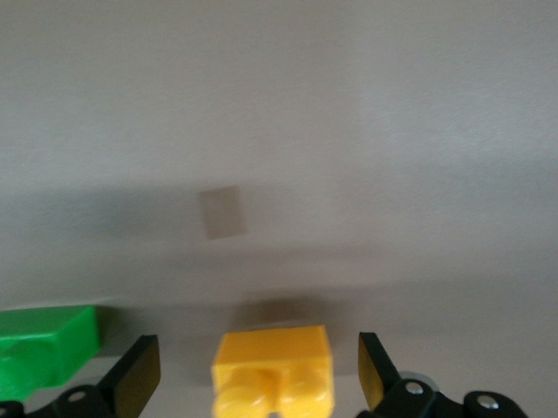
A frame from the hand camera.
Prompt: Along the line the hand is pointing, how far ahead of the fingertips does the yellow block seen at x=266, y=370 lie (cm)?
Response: 1.2

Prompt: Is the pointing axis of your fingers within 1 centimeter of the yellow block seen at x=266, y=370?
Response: nope

